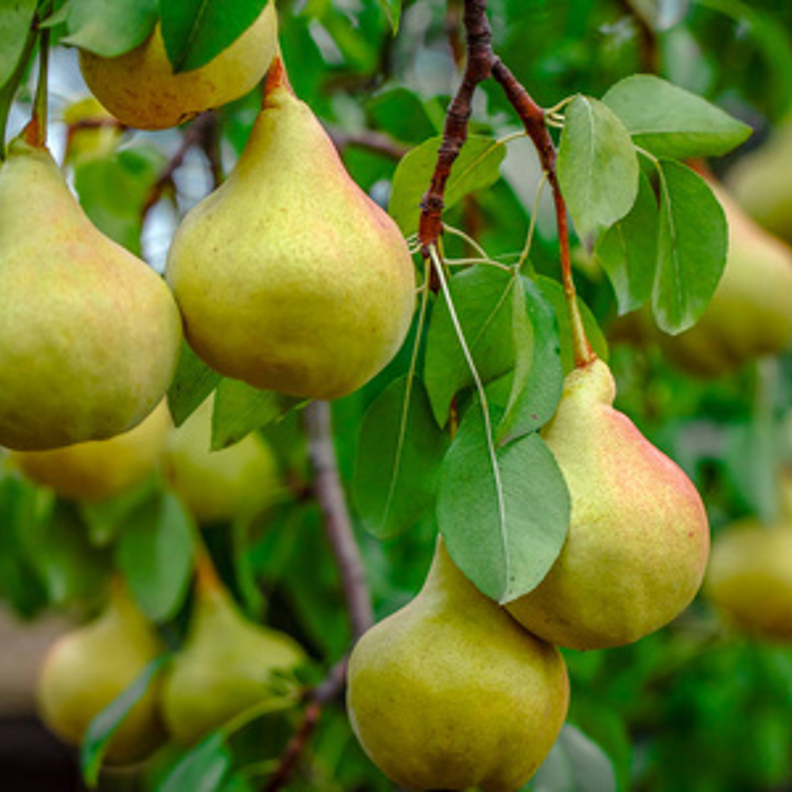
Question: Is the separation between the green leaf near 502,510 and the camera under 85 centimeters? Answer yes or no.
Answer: Yes

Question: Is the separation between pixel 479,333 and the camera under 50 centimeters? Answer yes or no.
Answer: No

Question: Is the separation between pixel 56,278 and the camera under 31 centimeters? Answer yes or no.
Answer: No

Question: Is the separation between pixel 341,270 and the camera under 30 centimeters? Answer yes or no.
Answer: No

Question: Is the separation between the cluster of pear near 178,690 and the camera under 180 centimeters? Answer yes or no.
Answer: Yes

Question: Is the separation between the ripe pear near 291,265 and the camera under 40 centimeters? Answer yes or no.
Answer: No

